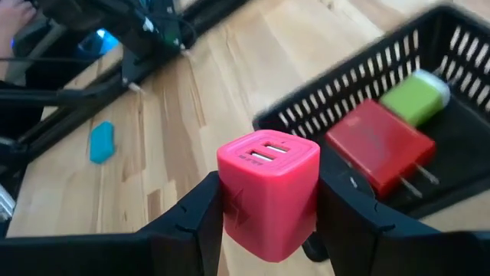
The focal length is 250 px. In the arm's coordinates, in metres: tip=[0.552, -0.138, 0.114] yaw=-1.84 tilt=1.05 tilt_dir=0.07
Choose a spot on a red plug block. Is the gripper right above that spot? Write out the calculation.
Red plug block: at (377, 146)
Spot straight below the gripper: (274, 181)
Gap right in the picture ≈ 0.046 m
Gap up in the picture ≈ 0.045 m
Picture right, in the arm's axes = (cos(yaw), sin(yaw)) = (cos(-1.84), sin(-1.84)) = (-0.266, -0.964)
Picture up, in the arm's axes = (-sin(yaw), cos(yaw)) = (0.964, -0.266)
Move = gap right × picture right + gap up × picture up = 0.046 × (-0.266, -0.964) + 0.045 × (0.964, -0.266) = (0.031, -0.056) m
Target = tip + move = (0.552, -0.138) + (0.031, -0.056) = (0.583, -0.194) m
Length of the move = √(0.031² + (-0.056)²) = 0.064 m
Lined up (within 0.02 m)? 0.064 ≥ 0.02, so no
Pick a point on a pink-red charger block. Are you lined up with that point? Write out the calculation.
Pink-red charger block: at (267, 188)
Spot straight below the gripper: (274, 181)
Gap right in the picture ≈ 0.008 m, after correcting for the viewing angle (in raw pixels, the point is left of the landing spot)
Gap up in the picture ≈ -0.013 m
Picture right, in the arm's axes = (cos(yaw), sin(yaw)) = (cos(-1.84), sin(-1.84)) = (-0.266, -0.964)
Picture up, in the arm's axes = (-sin(yaw), cos(yaw)) = (0.964, -0.266)
Move = gap right × picture right + gap up × picture up = 0.008 × (-0.266, -0.964) + (-0.013) × (0.964, -0.266) = (-0.015, -0.004) m
Target = tip + move = (0.552, -0.138) + (-0.015, -0.004) = (0.537, -0.142) m
Length of the move = √((-0.015)² + (-0.004)²) = 0.016 m
Lined up (within 0.02 m)? 0.016 < 0.02, so yes
